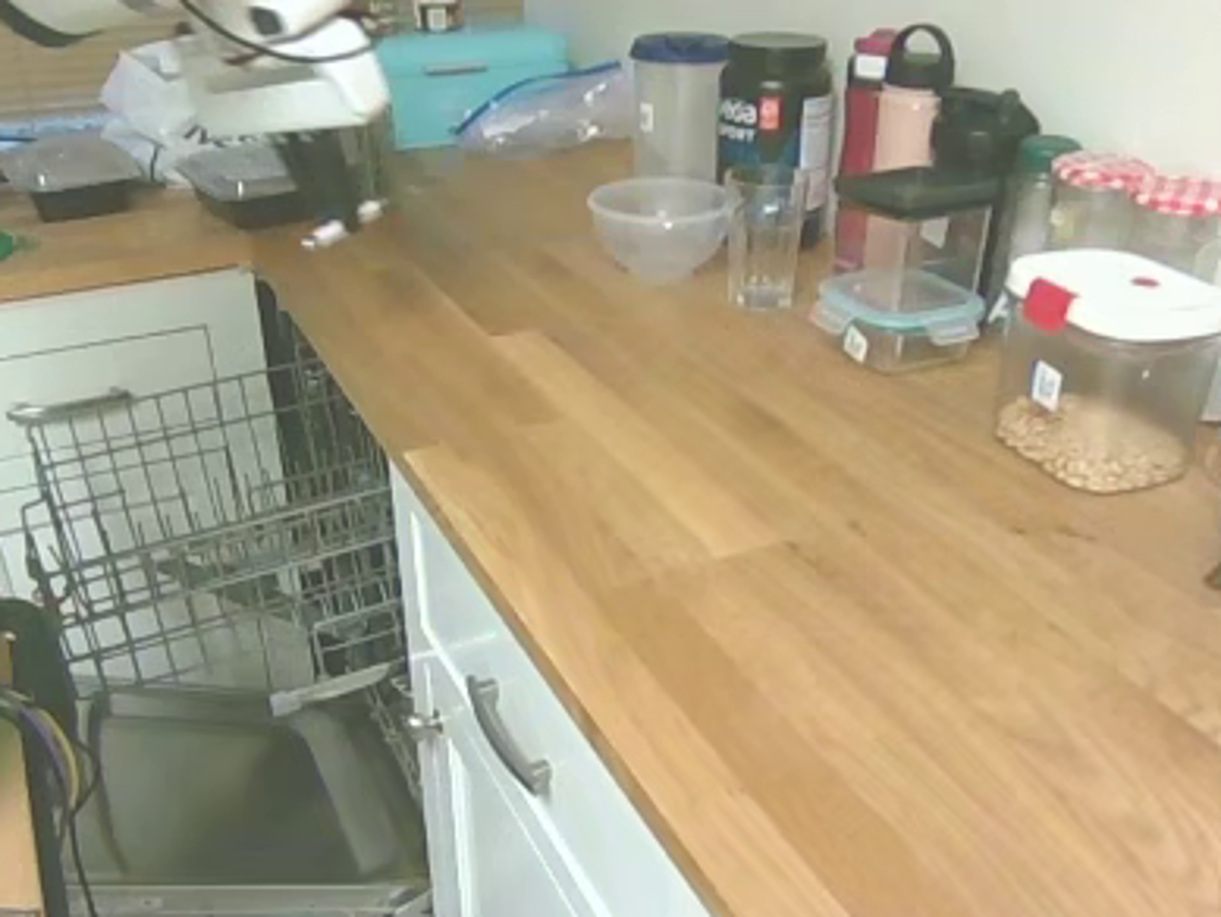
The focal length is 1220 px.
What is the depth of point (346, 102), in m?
0.961
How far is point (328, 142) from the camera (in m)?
1.035
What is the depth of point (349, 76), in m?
0.949
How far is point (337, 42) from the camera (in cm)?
94.2
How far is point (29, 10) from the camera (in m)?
0.867
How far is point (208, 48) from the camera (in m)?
0.969
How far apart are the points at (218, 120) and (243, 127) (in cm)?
2.9
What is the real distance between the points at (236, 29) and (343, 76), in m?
0.089
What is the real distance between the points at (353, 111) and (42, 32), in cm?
22.5
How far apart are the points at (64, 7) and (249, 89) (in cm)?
17.1
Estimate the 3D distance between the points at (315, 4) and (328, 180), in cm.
15.7
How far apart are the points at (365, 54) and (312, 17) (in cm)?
5.0
